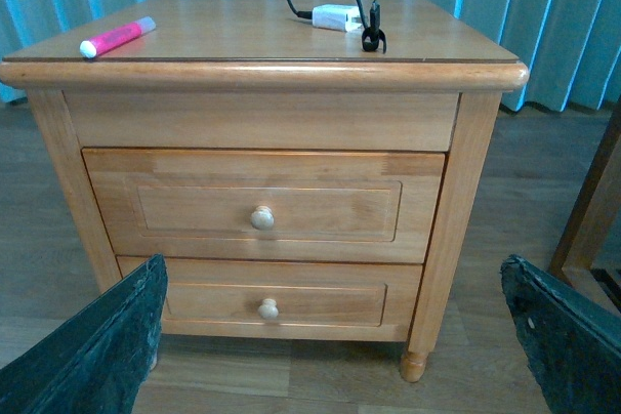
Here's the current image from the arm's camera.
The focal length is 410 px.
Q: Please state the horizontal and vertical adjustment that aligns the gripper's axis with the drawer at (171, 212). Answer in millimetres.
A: Move the gripper 151 mm to the left and 208 mm down.
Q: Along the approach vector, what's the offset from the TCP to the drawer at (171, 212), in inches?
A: 12.3 in in the pointing direction.
